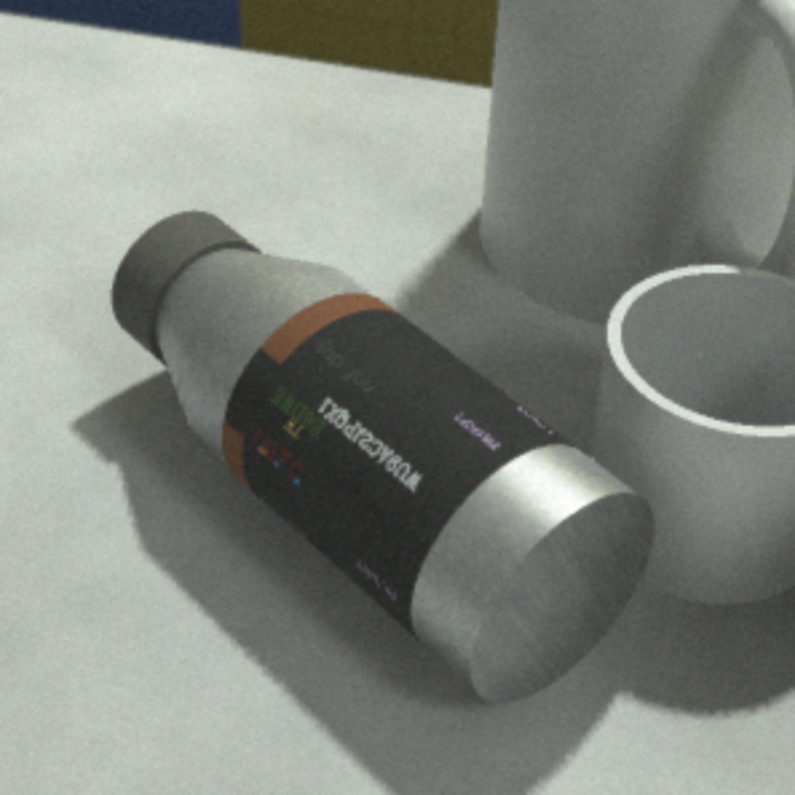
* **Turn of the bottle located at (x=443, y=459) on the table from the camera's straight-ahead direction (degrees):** 42 deg
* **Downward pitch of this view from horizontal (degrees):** 40 deg
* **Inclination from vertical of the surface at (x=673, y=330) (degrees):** 0 deg
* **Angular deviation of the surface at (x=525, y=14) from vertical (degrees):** 0 deg
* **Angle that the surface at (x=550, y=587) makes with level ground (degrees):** 90 deg
